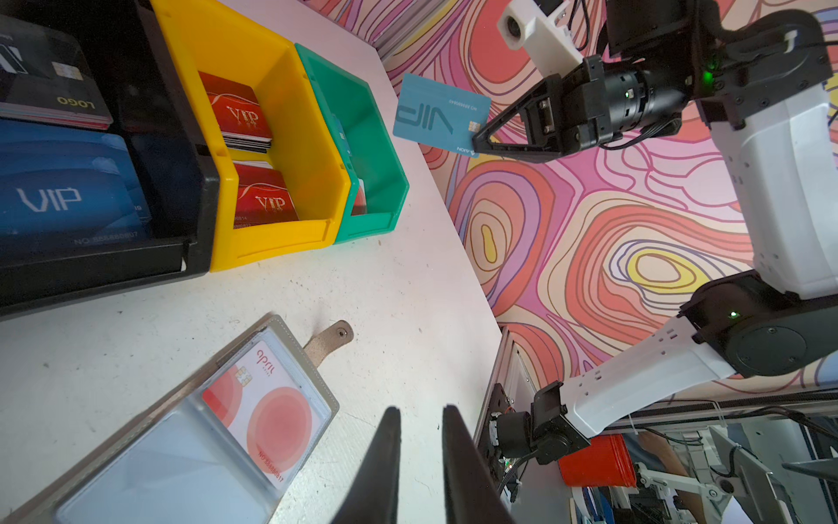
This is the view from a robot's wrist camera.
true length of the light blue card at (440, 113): 8.3 cm
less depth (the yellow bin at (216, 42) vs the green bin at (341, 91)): The yellow bin
